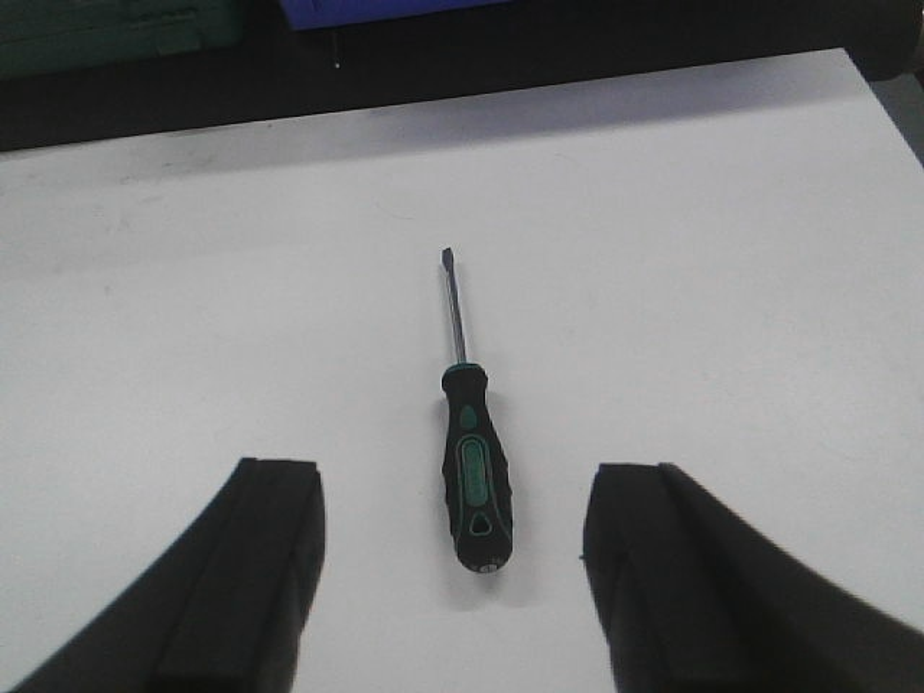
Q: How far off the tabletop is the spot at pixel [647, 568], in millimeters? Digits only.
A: 242
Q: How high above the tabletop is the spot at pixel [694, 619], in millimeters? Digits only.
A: 246
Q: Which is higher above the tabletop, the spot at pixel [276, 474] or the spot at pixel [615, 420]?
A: spot at pixel [276, 474]
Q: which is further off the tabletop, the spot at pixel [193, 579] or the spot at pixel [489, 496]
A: spot at pixel [193, 579]
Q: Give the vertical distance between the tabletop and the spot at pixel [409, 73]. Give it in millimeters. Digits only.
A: 16
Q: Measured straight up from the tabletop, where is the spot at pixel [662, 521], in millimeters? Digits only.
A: 236
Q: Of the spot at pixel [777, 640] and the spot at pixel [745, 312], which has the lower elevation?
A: spot at pixel [745, 312]
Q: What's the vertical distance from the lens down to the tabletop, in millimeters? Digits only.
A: 331
